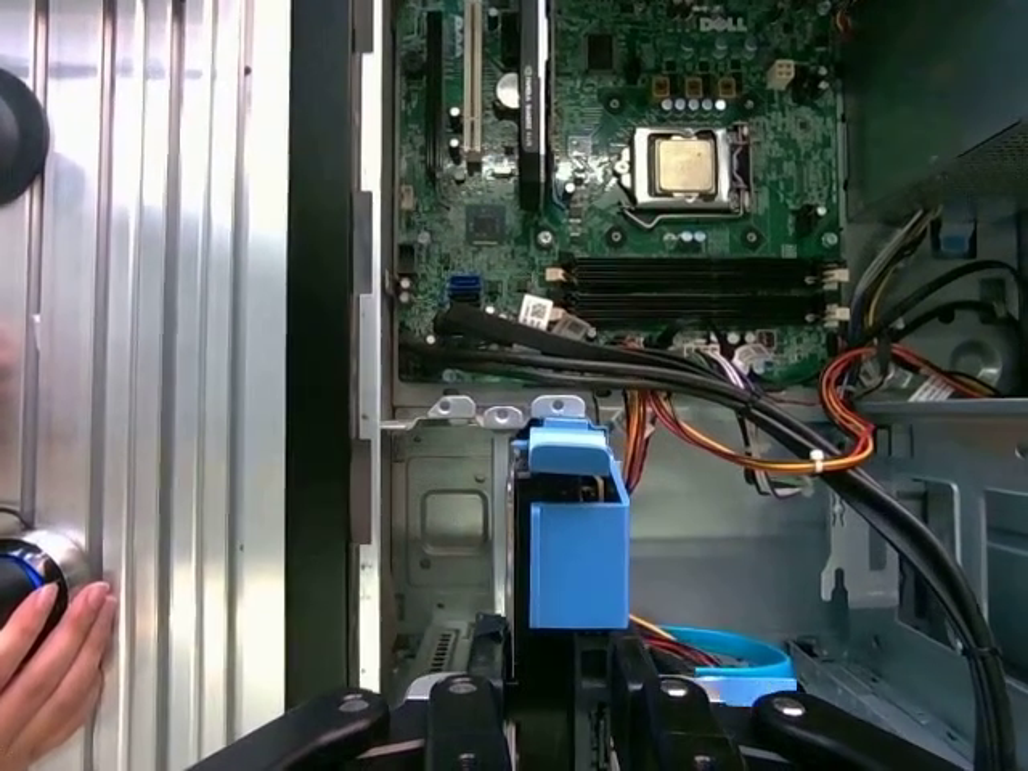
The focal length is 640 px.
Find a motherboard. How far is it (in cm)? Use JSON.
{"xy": [619, 164], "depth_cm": 35.0}
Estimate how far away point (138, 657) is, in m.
0.355
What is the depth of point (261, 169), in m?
0.370
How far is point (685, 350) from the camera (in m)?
0.327
